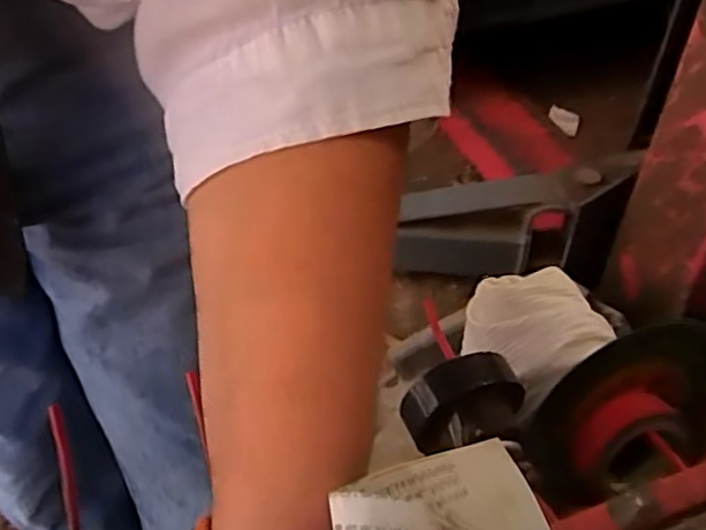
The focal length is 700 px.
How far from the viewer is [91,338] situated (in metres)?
0.502

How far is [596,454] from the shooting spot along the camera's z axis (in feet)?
1.033

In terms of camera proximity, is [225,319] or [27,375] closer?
[225,319]

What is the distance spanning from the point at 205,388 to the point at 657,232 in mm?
1016

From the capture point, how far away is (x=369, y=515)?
153 mm

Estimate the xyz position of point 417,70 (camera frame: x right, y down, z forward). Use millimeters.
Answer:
(19, -58, 216)

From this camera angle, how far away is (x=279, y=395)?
0.579 ft

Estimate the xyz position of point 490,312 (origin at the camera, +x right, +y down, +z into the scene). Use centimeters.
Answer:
(7.1, 2.5, 36.9)

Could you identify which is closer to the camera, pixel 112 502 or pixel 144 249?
pixel 144 249

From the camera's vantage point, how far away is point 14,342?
51.8 cm

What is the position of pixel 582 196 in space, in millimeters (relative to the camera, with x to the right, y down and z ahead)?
(384, -114, 1206)

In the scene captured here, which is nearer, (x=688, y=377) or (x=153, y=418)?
(x=688, y=377)

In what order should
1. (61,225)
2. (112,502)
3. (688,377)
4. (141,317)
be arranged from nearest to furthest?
1. (688,377)
2. (61,225)
3. (141,317)
4. (112,502)

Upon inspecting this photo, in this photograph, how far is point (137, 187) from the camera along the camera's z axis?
1.475ft

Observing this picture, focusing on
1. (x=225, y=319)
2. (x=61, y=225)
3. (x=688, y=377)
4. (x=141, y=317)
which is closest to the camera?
(x=225, y=319)

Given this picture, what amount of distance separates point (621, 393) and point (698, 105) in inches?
31.48

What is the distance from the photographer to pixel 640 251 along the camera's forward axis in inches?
44.08

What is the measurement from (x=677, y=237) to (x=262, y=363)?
39.05 inches

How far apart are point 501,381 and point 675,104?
0.843 metres

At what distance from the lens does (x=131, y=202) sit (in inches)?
17.71

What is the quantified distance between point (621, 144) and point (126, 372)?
5.948 feet

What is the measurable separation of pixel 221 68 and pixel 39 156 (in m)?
0.254

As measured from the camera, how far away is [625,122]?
2003 millimetres
